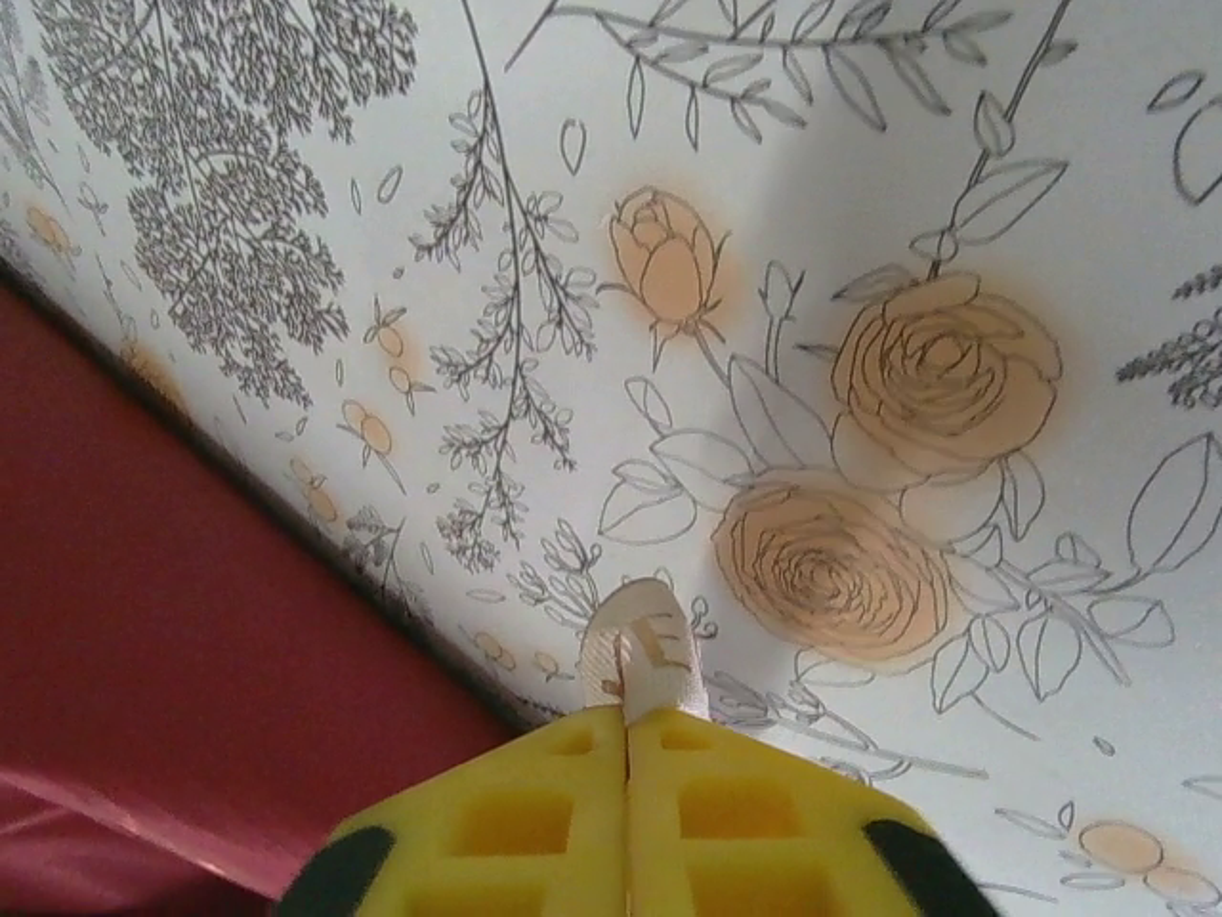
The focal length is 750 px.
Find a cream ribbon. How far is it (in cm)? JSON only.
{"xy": [638, 663], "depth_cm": 9.8}
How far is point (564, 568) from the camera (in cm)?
16.0
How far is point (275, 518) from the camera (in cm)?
22.5
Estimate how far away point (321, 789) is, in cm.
16.9
